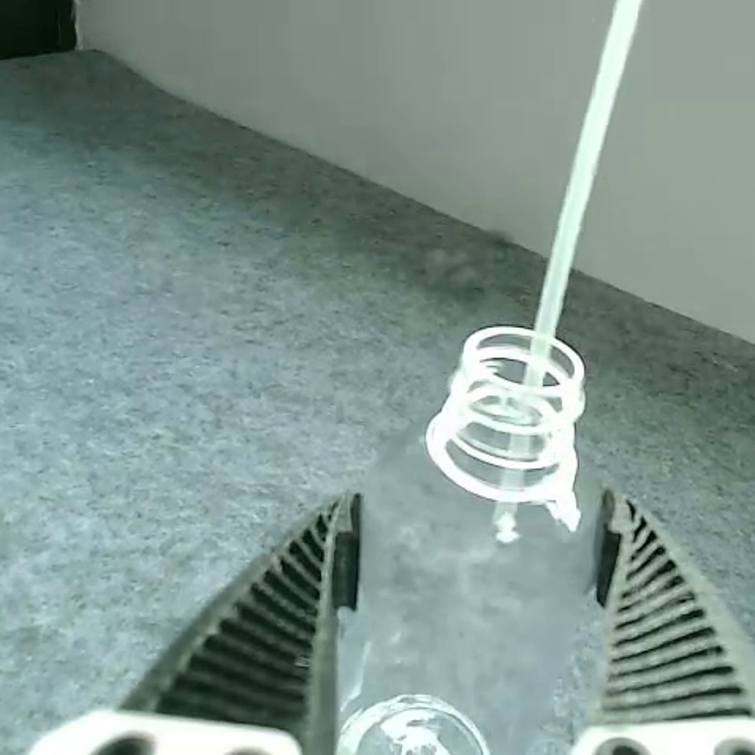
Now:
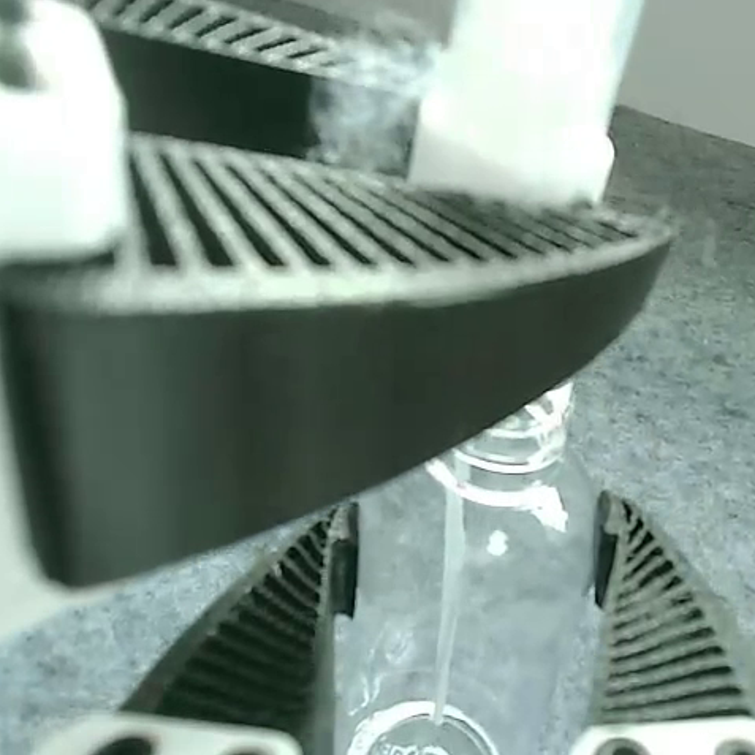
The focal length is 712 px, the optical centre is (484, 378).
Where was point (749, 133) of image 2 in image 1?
[691, 308]
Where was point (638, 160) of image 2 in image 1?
[592, 322]
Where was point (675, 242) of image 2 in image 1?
[621, 399]
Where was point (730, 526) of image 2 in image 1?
hidden
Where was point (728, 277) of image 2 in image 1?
[668, 438]
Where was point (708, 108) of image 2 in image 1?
[655, 282]
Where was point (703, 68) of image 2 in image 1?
[653, 249]
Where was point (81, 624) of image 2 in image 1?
[18, 738]
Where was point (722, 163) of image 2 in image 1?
[666, 332]
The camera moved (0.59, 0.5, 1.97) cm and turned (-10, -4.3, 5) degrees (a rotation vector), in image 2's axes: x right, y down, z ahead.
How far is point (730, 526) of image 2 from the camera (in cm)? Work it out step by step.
Match in image 1: hidden, so can't triangulate
Depth by eye ≈ 22.3 cm
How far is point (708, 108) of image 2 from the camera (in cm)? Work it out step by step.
Match in image 1: (655, 282)
Lens distortion: small
With the camera's turn undone = (655, 282) rotated by (10, 4.3, -5) degrees = (706, 129)
Disparity in y = 129 - 108 = 21 px
Pixels from centre = 129 - 378 = -249 px
Depth = (focal length × move down - pixels from centre × move ahead) / disparity = (712 × 0.5 - (-249) × 1.97) / 21 = (356 - (-490.53)) / 21 = 846.53 / 21 = 40.3 cm
